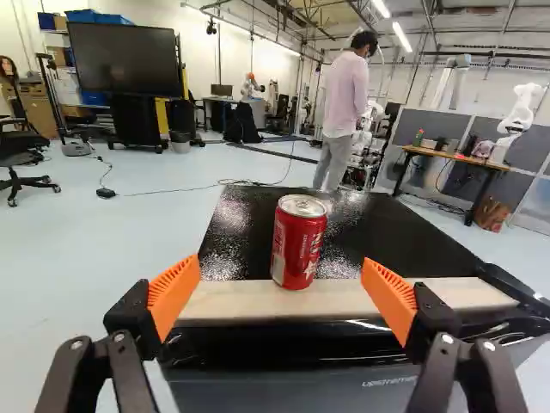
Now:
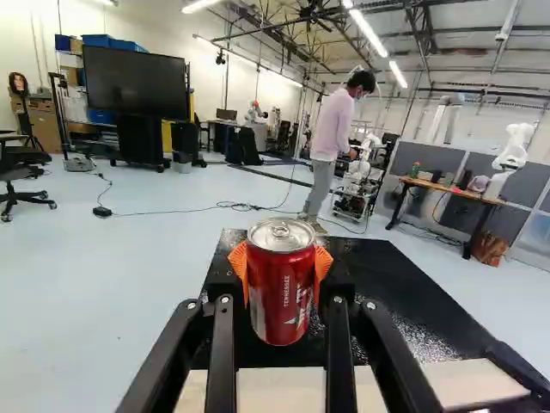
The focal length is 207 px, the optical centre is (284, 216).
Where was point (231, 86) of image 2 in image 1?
[224, 58]
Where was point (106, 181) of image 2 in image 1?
[106, 163]
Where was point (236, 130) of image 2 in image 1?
[233, 106]
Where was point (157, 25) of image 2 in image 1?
out of view
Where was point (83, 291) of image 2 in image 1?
[97, 265]
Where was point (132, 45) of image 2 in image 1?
[118, 18]
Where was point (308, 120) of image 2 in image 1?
[307, 92]
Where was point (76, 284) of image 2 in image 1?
[90, 259]
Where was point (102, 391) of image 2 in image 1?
hidden
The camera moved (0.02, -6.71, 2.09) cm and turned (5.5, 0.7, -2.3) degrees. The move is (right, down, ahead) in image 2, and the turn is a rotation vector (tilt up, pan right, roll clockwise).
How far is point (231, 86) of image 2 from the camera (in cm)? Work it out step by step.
Match in image 1: (224, 58)
Lens distortion: small
Without the rotation = (224, 58) rotated by (-5.5, -0.7, 2.3) degrees = (231, 85)
Disparity in y = 85 - 86 = -1 px, too small to triangulate
Depth: about 659.1 cm
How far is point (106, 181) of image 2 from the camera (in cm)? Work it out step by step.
Match in image 1: (106, 163)
Lens distortion: small
Without the rotation = (106, 163) rotated by (-5.5, -0.7, 2.3) degrees = (107, 176)
Disparity in y = 176 - 181 = -5 px, too small to triangulate
Depth: about 300.7 cm
